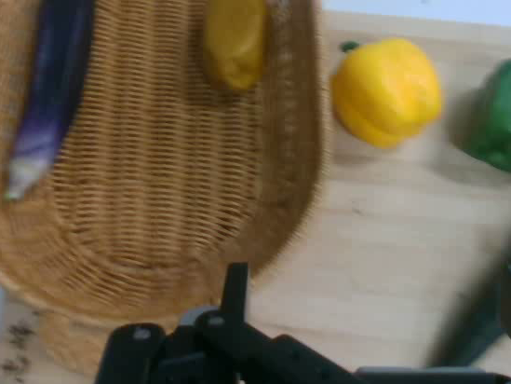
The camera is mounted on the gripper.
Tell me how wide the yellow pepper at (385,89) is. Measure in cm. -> About 8.1 centimetres.
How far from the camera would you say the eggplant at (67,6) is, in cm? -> About 44.9 centimetres.
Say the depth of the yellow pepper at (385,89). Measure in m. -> About 0.417 metres.
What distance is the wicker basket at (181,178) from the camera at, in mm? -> About 447 millimetres.
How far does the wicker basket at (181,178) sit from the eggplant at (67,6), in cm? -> About 16.2 centimetres.
